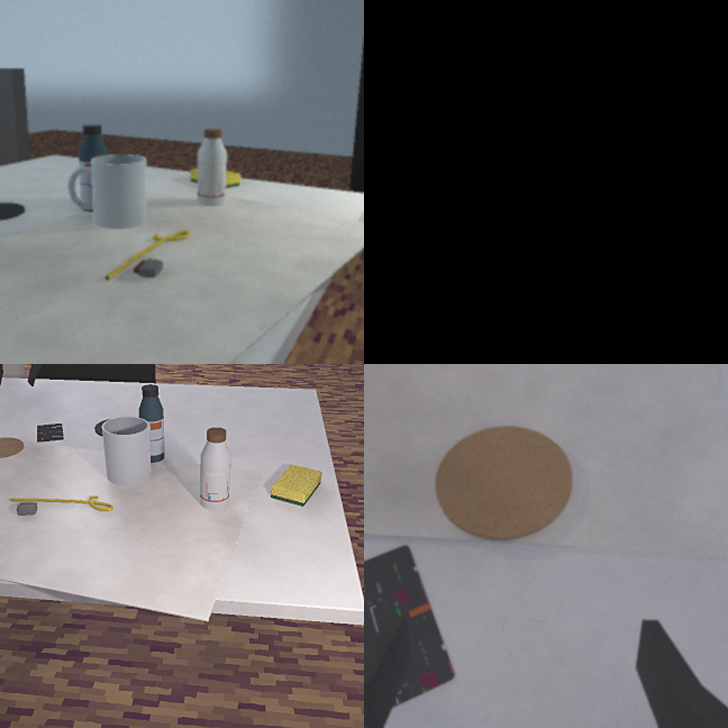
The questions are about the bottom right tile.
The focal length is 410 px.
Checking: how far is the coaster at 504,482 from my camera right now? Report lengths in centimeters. 25.9 centimeters.
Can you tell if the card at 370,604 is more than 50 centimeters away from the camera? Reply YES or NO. NO.
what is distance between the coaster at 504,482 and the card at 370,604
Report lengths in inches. 4.2 inches.
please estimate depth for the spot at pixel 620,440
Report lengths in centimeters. 28.0 centimeters.
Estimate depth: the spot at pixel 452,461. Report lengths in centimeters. 26.7 centimeters.
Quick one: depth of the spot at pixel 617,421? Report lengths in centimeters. 28.9 centimeters.
